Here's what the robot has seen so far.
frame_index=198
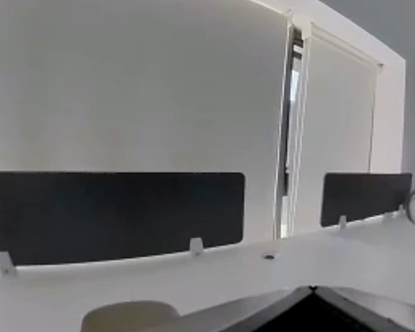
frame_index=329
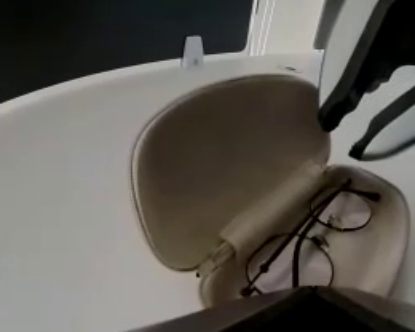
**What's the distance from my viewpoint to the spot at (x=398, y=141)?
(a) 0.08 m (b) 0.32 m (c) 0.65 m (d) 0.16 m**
(a) 0.08 m

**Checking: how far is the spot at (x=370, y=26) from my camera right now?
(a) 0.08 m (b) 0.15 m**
(a) 0.08 m

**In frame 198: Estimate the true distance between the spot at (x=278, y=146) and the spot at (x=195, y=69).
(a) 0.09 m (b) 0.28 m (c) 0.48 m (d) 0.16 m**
(c) 0.48 m

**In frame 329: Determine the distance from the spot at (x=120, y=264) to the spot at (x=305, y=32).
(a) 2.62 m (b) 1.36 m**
(b) 1.36 m

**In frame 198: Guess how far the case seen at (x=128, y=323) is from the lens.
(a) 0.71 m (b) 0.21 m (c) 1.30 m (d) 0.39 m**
(d) 0.39 m

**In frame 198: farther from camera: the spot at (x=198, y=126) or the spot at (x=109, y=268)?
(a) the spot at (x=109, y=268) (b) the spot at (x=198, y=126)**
(b) the spot at (x=198, y=126)

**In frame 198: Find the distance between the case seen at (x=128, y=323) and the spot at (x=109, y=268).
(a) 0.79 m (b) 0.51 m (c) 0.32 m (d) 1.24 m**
(c) 0.32 m

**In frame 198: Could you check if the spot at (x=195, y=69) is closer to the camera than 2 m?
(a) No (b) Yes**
(b) Yes

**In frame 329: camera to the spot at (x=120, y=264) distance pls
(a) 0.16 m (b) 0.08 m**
(a) 0.16 m

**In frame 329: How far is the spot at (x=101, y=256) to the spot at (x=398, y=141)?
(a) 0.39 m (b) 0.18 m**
(b) 0.18 m

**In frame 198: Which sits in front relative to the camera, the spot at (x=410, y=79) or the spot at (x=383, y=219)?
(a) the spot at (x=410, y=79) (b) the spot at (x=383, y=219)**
(b) the spot at (x=383, y=219)

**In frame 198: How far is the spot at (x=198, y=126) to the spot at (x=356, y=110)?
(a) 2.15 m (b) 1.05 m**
(b) 1.05 m

